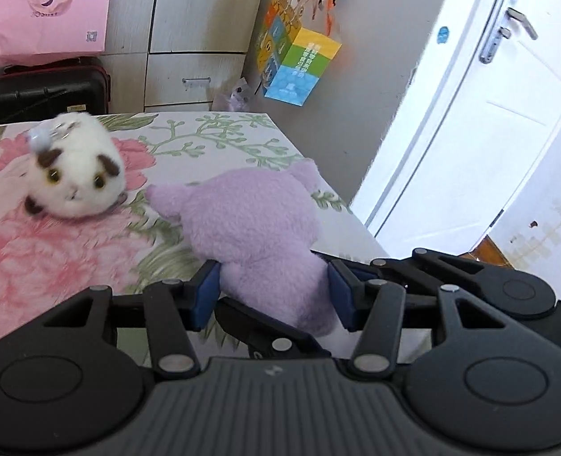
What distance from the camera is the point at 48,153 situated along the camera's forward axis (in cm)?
17.4

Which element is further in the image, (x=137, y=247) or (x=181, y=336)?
(x=137, y=247)

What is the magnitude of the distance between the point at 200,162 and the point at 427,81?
1.606 ft

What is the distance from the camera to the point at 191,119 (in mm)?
363

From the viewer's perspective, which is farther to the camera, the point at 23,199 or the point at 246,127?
the point at 246,127

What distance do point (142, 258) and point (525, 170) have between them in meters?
1.391

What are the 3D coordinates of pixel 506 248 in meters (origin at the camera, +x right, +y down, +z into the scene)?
(1.048, 0.124, 1.289)

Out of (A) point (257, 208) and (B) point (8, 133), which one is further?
(B) point (8, 133)

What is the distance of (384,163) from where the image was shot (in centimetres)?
69.0

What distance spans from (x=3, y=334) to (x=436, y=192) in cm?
95.6

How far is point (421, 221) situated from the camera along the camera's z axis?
954 mm

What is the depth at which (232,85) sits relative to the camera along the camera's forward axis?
109.7 cm

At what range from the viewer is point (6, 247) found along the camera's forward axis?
0.177m

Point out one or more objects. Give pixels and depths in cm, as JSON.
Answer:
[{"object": "purple plush toy", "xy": [254, 226], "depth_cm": 15.2}, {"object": "white door", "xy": [490, 70], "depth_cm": 58.3}, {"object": "floral bed", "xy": [44, 252], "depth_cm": 18.8}]

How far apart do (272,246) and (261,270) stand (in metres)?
0.012

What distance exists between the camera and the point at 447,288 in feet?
0.314

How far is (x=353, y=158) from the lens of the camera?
28.20 inches

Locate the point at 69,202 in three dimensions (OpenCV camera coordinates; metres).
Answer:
(-0.140, -0.014, 0.189)
